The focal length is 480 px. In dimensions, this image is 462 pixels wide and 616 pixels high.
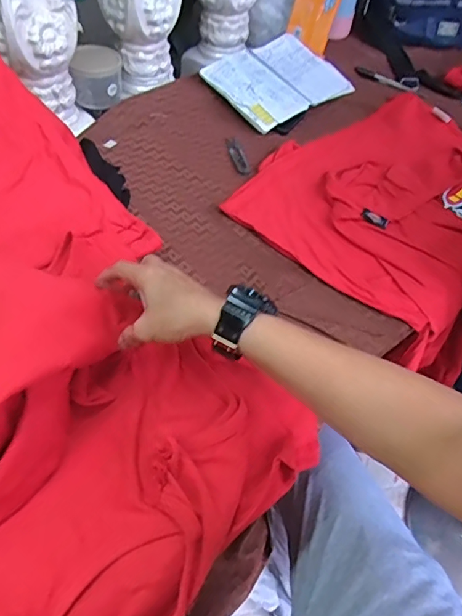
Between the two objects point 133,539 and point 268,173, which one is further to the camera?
point 268,173

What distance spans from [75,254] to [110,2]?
19.95 inches

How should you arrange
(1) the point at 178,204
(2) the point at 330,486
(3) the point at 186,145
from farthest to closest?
1. (3) the point at 186,145
2. (1) the point at 178,204
3. (2) the point at 330,486

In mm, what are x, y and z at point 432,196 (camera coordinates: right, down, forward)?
(324, -179, 778)

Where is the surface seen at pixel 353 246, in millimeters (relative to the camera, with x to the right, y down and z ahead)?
(176, -89, 697)

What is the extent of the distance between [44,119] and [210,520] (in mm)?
540

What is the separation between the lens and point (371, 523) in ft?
1.838

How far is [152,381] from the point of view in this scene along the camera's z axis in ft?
1.693

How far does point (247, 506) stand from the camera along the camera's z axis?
1.499 feet

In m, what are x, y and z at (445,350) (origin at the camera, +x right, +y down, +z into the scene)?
(0.353, 0.069, 0.795)

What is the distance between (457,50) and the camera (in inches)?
42.60

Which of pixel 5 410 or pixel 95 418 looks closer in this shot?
pixel 5 410

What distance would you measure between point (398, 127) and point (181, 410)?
0.692 m

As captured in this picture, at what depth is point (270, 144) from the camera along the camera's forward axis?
2.768ft

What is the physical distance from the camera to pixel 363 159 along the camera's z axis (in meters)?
0.816

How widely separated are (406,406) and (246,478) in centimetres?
17.0

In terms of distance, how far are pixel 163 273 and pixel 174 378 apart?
0.122 metres

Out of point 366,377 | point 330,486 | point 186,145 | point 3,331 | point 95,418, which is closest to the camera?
point 366,377

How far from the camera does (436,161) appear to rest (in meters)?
0.829

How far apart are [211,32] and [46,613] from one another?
990 mm

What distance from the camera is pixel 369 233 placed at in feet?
2.306

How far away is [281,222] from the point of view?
0.706m
